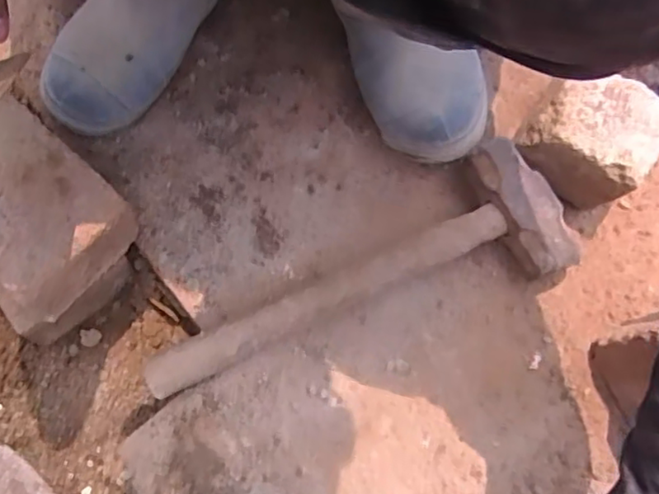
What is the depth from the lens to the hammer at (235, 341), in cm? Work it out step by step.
Edge pixels: (158, 399), (525, 160)
True span parallel to the image plane ≈ 34.2 cm
Apparent span = √((525 - 158)² + (399 - 160)²) = 438 px
Focal length ≈ 620 px
Distance from the camera = focal length · true span / apparent span = 620 · 34.2 / 438 = 48.4 cm
